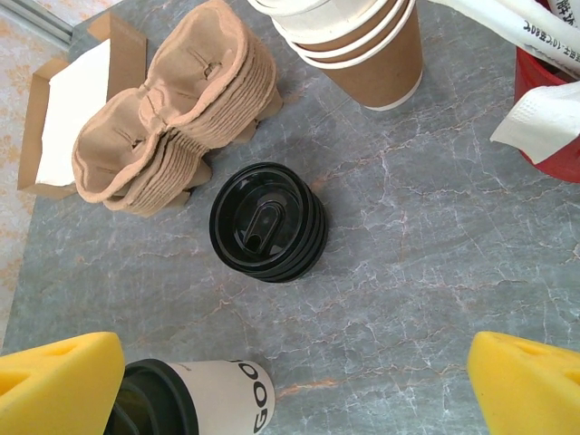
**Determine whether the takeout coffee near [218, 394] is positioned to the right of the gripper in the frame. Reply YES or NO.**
NO.

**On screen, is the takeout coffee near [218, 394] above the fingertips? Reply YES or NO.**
NO.

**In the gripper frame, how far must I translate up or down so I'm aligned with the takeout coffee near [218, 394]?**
13.3 cm down.

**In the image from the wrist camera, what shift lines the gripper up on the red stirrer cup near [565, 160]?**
15.2 cm right and 1.4 cm up.

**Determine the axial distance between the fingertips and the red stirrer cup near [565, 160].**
12.1 cm.

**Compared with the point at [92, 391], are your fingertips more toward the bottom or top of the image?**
Top.

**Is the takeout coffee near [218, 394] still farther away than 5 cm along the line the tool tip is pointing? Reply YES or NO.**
YES.

